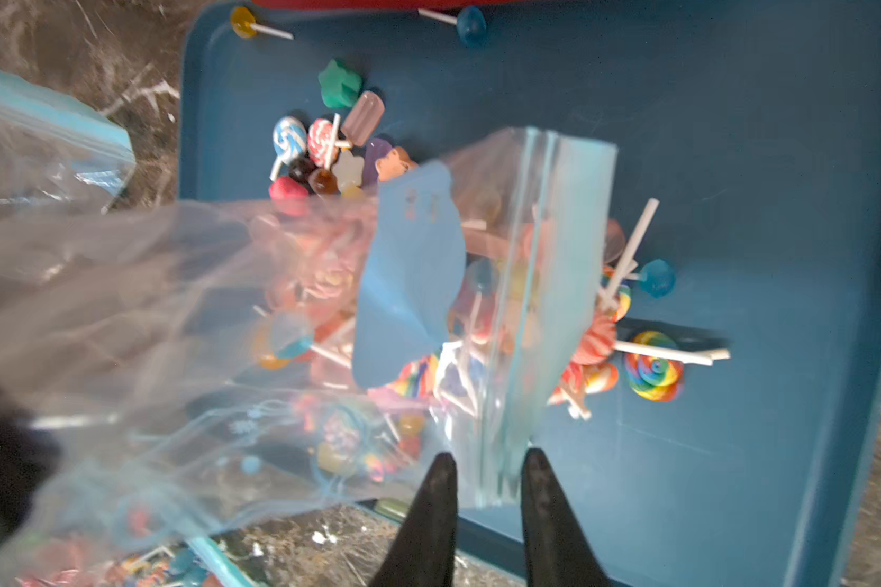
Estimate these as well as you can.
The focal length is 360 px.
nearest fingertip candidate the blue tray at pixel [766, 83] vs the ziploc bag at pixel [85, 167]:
the blue tray
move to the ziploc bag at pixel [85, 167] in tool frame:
left: 0.317 m / up: 0.029 m / forward: 0.216 m
